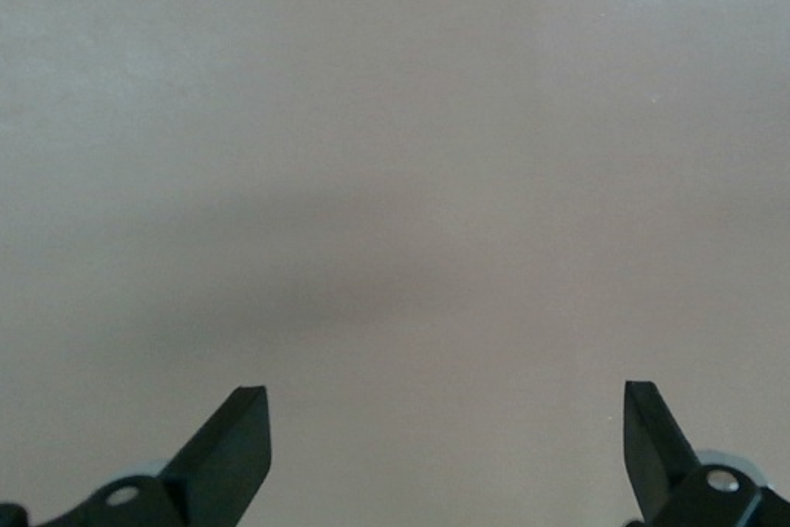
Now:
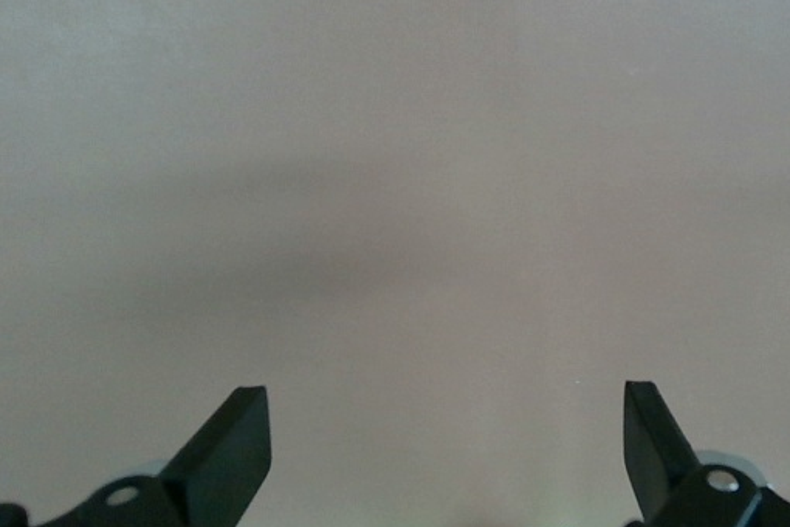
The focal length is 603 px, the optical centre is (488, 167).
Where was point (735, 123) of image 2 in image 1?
[759, 146]
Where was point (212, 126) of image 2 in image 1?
[232, 168]
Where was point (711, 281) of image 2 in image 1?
[743, 308]
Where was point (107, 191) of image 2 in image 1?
[126, 238]
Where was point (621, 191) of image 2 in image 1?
[648, 219]
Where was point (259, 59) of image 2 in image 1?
[278, 99]
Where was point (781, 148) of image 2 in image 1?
out of view
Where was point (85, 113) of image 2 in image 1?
[104, 160]
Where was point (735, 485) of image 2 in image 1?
on the gripper
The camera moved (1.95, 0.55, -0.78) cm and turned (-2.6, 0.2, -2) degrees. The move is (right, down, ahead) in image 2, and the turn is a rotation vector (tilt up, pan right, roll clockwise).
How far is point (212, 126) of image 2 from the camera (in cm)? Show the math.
In image 1: (232, 168)
Lens distortion: small
With the camera's turn undone = (232, 168) rotated by (2.6, -0.2, 2) degrees = (230, 132)
Shift in x = 230 - 212 = 18 px
Pixels from centre = 230 - 488 = -258 px
Depth = (focal length * move right - pixels from centre * move ahead) / shift = (603 * 1.95 - (-258) * (-0.78)) / 18 = (1175.85 - 201.24) / 18 = 974.61 / 18 = 54.1 cm
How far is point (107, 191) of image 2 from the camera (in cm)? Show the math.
In image 1: (126, 238)
Lens distortion: small
With the camera's turn undone = (126, 238) rotated by (2.6, -0.2, 2) degrees = (123, 198)
Shift in x = 123 - 107 = 16 px
Pixels from centre = 123 - 488 = -365 px
Depth = (focal length * move right - pixels from centre * move ahead) / shift = (603 * 1.95 - (-365) * (-0.78)) / 16 = (1175.85 - 284.7) / 16 = 891.15 / 16 = 55.7 cm
